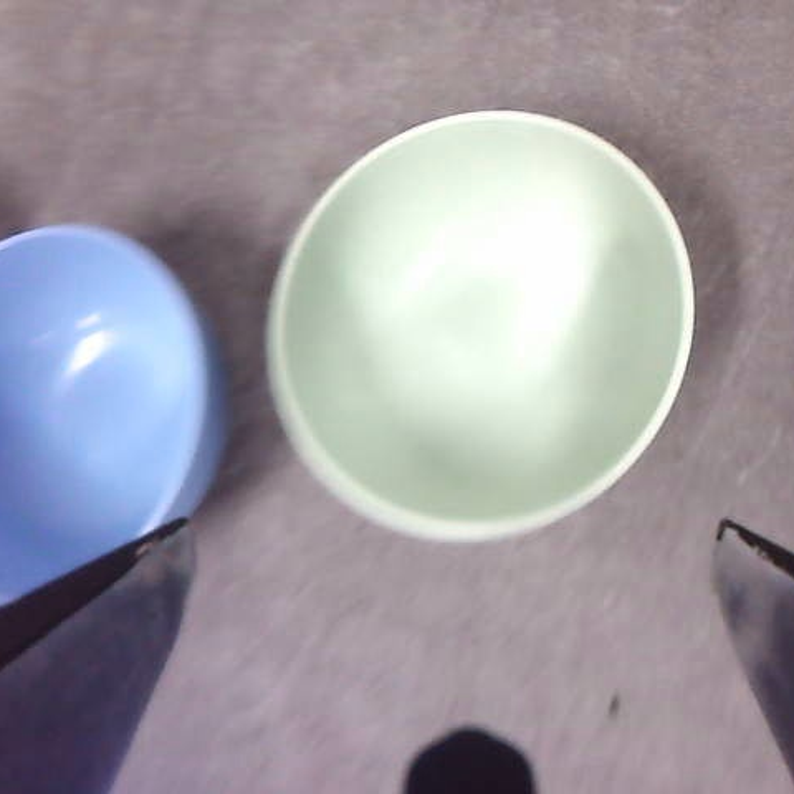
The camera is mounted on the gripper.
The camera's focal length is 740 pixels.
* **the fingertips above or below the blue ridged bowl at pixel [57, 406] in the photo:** below
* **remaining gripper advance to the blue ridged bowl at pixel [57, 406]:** 19 centimetres
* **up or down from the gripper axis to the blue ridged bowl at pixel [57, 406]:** down
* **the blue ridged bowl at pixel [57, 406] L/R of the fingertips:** left
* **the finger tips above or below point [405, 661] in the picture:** above
